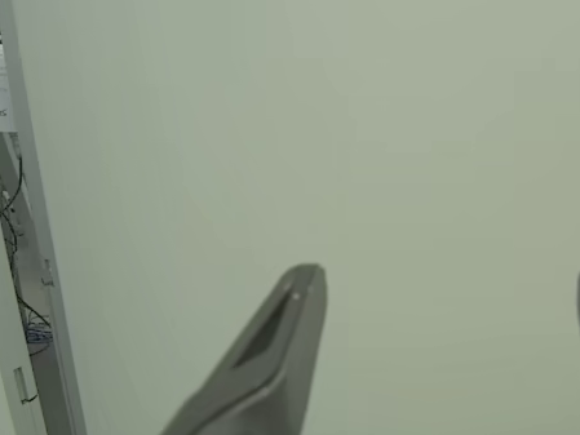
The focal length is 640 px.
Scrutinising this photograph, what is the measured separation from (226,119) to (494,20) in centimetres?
29.7

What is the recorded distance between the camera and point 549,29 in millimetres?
522

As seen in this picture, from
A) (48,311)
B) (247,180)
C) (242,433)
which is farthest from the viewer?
(48,311)

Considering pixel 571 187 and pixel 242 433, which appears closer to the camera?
pixel 242 433

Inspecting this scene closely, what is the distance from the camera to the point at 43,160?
0.837 m

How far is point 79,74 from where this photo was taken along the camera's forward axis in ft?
2.569

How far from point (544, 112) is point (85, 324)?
624 millimetres

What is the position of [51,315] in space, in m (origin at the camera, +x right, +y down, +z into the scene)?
(-0.298, 0.127, 0.875)

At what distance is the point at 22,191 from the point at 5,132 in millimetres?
72

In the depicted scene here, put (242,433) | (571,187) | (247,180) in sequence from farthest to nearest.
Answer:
(247,180), (571,187), (242,433)

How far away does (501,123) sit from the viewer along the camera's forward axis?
0.557 meters

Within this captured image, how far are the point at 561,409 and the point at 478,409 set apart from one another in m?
0.085

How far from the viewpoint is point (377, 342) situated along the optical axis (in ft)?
2.170

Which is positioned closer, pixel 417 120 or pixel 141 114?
pixel 417 120

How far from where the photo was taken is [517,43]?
1.767 feet

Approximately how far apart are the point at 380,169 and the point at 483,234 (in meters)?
0.121

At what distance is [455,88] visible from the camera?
573mm

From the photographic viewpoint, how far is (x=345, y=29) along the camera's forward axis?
61.5 cm

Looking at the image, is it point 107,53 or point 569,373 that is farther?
point 107,53

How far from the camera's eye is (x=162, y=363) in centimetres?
81.5

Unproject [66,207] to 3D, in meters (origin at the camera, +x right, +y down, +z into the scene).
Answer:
(-0.263, -0.011, 0.835)

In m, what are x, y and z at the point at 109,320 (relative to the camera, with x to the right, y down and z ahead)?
(-0.220, 0.130, 0.842)

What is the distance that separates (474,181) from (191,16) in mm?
340
